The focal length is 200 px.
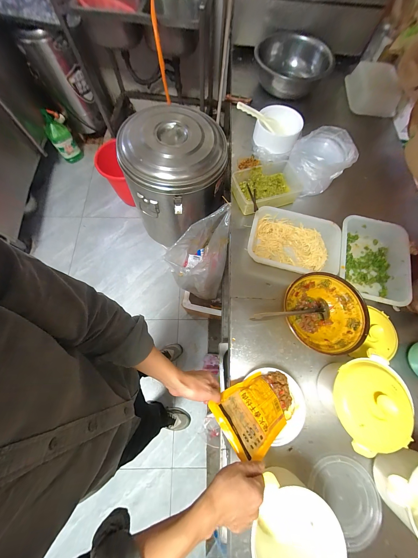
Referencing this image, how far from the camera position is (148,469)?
3.654 feet

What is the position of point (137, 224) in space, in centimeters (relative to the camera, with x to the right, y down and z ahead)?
(-57.0, -43.6, 161.5)

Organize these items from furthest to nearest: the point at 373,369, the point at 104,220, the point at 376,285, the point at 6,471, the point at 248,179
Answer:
the point at 104,220, the point at 248,179, the point at 376,285, the point at 373,369, the point at 6,471

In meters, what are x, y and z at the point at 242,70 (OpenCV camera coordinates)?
(0.177, -1.098, 1.066)

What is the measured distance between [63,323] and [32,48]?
91.27 inches

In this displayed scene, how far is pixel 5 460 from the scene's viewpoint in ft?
0.58

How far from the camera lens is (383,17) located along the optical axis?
0.97 m

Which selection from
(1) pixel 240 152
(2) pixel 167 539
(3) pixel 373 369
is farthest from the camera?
(1) pixel 240 152

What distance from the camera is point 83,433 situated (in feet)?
0.91

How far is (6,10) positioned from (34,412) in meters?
2.51

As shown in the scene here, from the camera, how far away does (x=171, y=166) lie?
712 mm

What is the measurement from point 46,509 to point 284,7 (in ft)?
6.47

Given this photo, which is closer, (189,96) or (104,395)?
(104,395)

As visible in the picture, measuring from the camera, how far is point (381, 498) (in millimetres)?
480

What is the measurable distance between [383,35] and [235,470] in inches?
74.89

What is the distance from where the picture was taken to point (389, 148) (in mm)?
1006

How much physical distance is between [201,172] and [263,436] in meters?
0.80

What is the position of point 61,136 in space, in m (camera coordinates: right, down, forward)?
(-1.259, -1.213, 1.719)

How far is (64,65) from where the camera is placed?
1509 millimetres

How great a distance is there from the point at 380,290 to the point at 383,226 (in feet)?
0.74

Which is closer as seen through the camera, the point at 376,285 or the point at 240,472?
the point at 240,472

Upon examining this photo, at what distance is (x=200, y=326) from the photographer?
1353 millimetres

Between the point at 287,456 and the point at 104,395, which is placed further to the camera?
the point at 287,456
